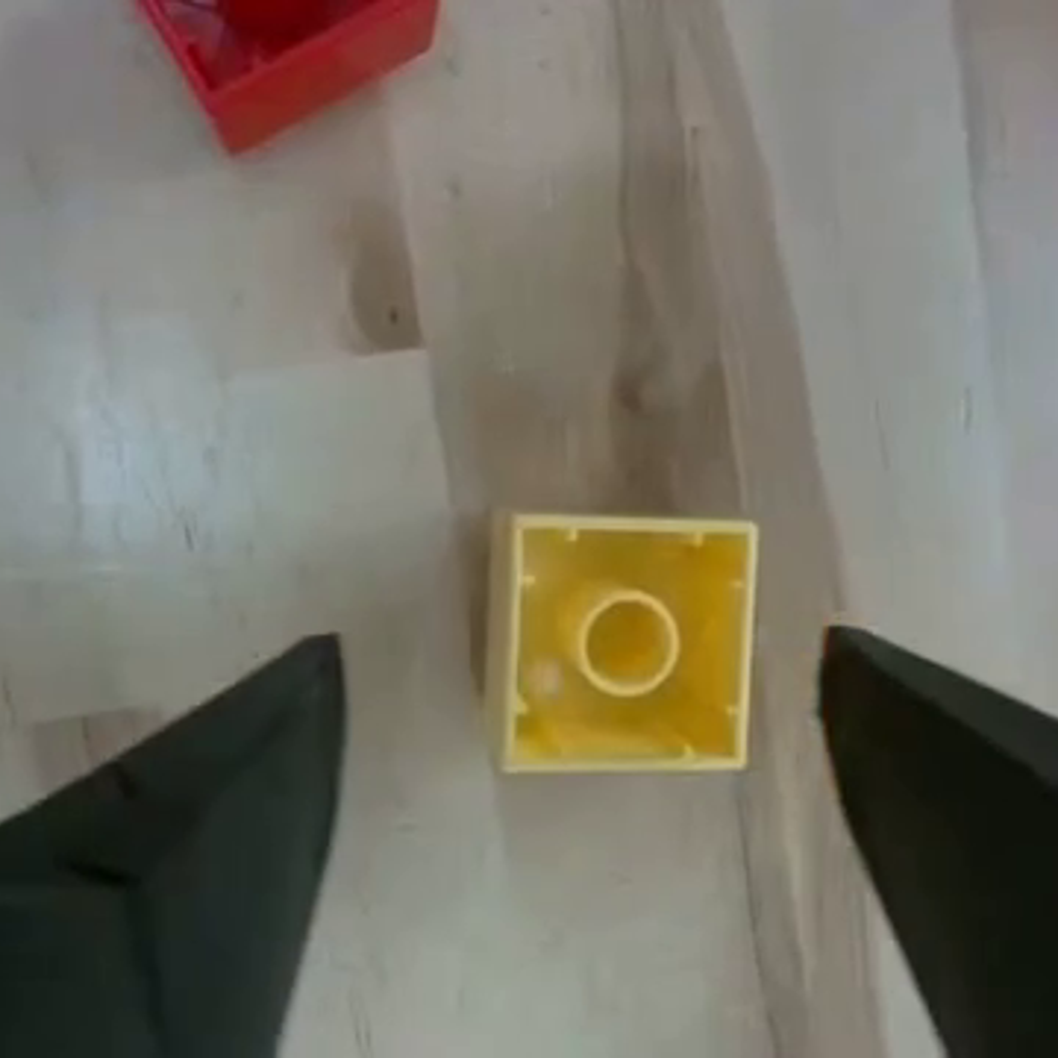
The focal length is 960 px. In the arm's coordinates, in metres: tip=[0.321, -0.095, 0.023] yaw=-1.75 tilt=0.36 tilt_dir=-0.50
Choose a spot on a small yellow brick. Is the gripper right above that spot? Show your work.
Small yellow brick: at (624, 639)
Going straight down, the gripper lands at: (573, 661)
Offset right in the image ≈ 0.007 m
Offset up in the image ≈ 0.002 m
Image right, in the arm's axes = (cos(yaw), sin(yaw)) = (cos(-1.75), sin(-1.75)) = (-0.178, -0.984)
Image up, in the arm's axes = (-sin(yaw), cos(yaw)) = (0.984, -0.178)
Move = offset right · image right + offset up · image up = 0.007 · (-0.178, -0.984) + 0.002 · (0.984, -0.178) = (0.001, -0.007) m
Goal = tip + move = (0.321, -0.095) + (0.001, -0.007) = (0.322, -0.102) m
Distance to move = √(0.001² + (-0.007)²) = 0.007 m
Lined up (within 0.02 m)? 0.007 < 0.02, so yes
